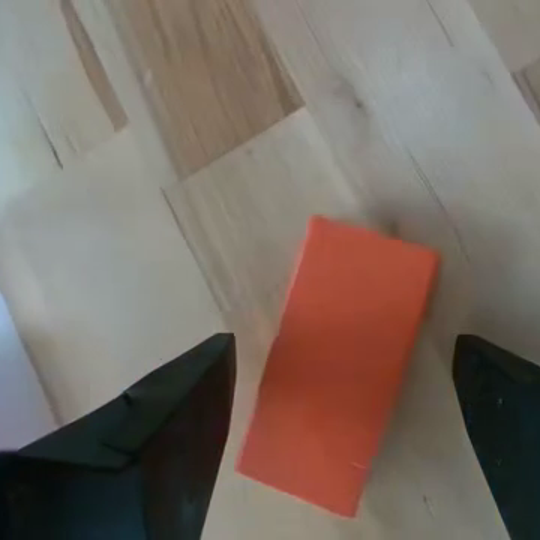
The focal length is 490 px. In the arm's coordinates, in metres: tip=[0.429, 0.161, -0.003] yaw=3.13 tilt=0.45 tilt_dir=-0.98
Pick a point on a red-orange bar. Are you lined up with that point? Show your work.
Red-orange bar: at (341, 368)
Spot straight below the gripper: (354, 359)
Offset right in the image ≈ -0.001 m
Offset up in the image ≈ -0.001 m
Image right, in the arm's axes = (cos(yaw), sin(yaw)) = (cos(3.13), sin(3.13)) = (-1.000, 0.012)
Image up, in the arm's axes = (-sin(yaw), cos(yaw)) = (-0.012, -1.000)
Move = offset right × image right + offset up × image up = -0.001 × (-1.000, 0.012) + (-0.001) × (-0.012, -1.000) = (0.001, 0.001) m
New position = tip + move = (0.429, 0.161) + (0.001, 0.001) = (0.430, 0.162) m
Distance to move = √(0.001² + 0.001²) = 0.001 m
Lined up (within 0.02 m)? 0.001 < 0.02, so yes
